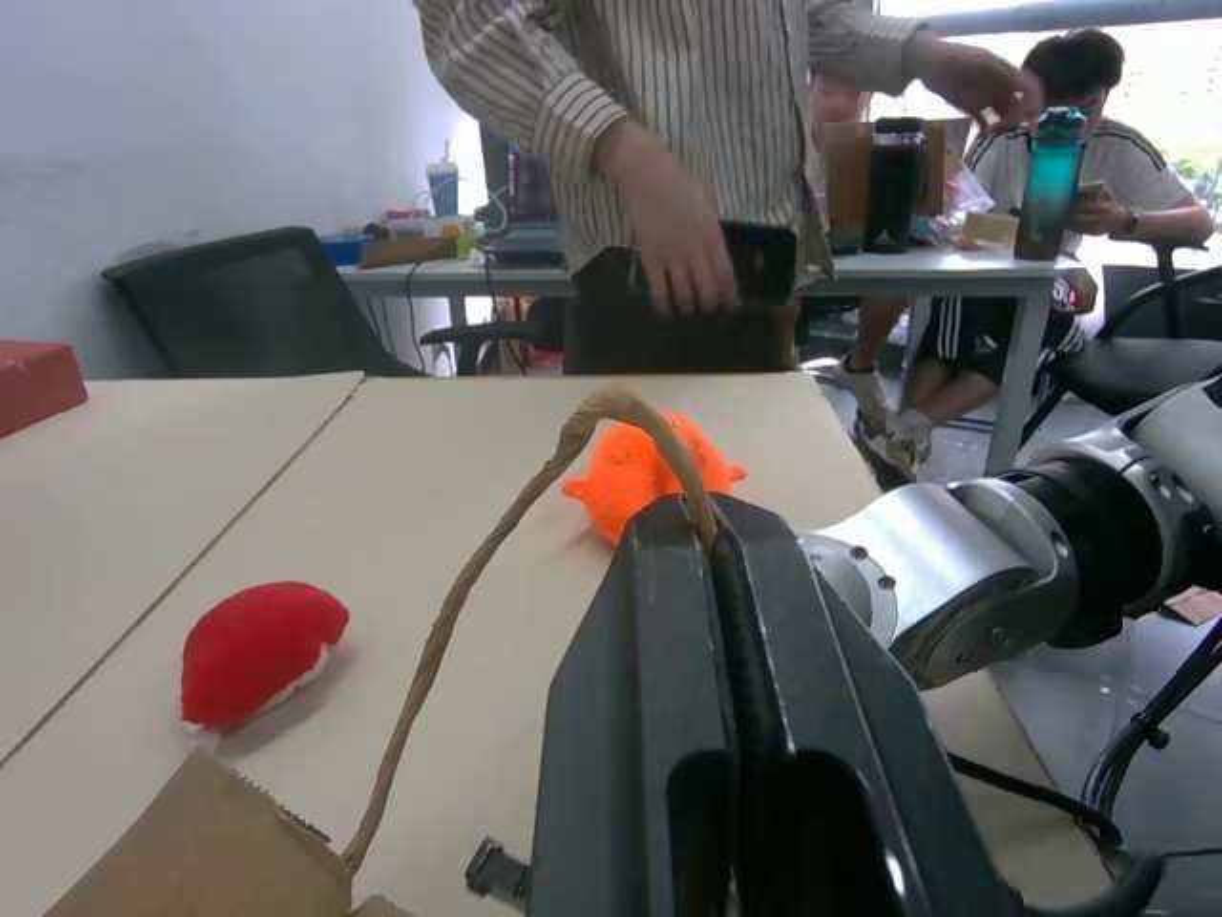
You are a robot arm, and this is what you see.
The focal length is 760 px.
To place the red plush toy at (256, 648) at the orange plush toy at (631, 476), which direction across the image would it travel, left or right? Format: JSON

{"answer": "right"}

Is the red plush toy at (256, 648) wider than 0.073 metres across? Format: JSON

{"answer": false}

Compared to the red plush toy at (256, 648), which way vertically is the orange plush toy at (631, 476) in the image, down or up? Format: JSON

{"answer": "up"}

